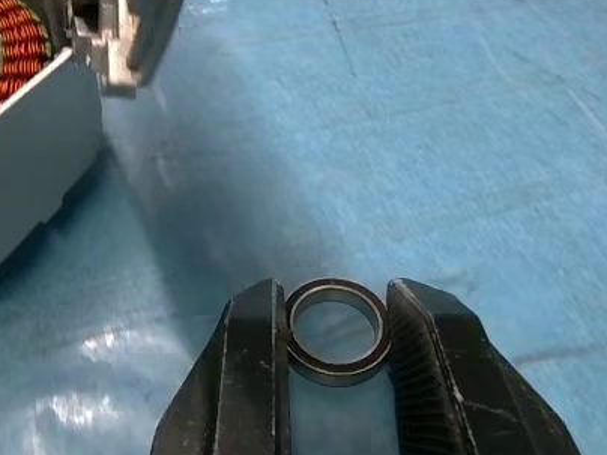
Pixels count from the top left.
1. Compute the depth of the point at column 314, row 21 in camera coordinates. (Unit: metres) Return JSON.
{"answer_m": 0.179}
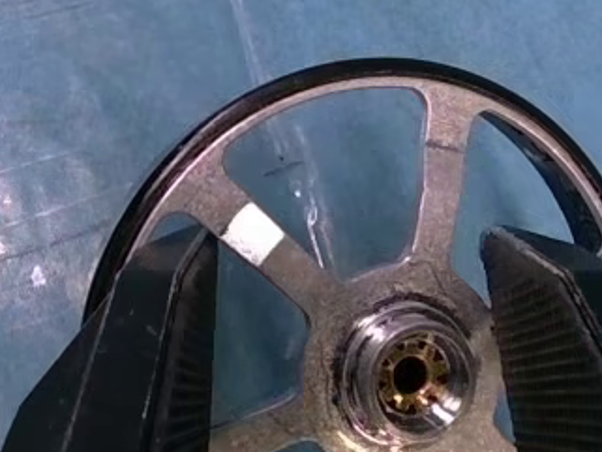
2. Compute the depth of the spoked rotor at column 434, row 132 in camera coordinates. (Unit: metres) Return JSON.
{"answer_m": 0.106}
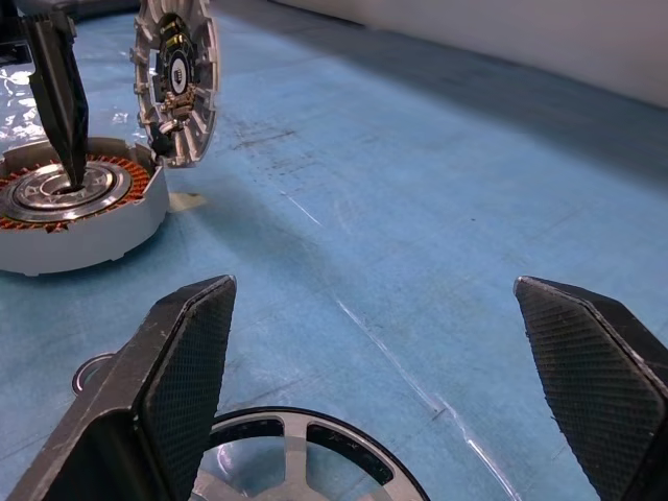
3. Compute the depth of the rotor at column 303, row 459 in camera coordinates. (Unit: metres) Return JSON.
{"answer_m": 0.126}
